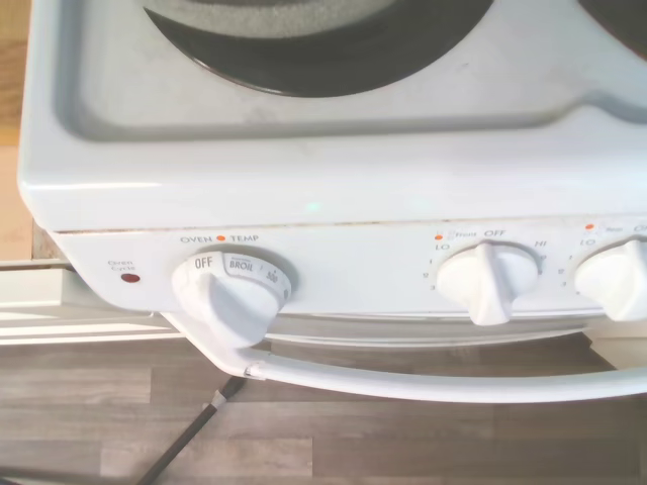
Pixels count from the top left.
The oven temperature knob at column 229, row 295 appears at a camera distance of 0.304 m.
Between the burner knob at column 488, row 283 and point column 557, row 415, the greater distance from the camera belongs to point column 557, row 415.
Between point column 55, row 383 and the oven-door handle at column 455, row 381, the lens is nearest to the oven-door handle at column 455, row 381.
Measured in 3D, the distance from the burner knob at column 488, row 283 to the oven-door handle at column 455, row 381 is 0.130 m.
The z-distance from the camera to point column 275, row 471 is 1.129 m.
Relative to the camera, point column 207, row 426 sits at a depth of 1.140 m.
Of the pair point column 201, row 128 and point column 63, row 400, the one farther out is point column 63, row 400.
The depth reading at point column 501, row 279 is 0.299 m.
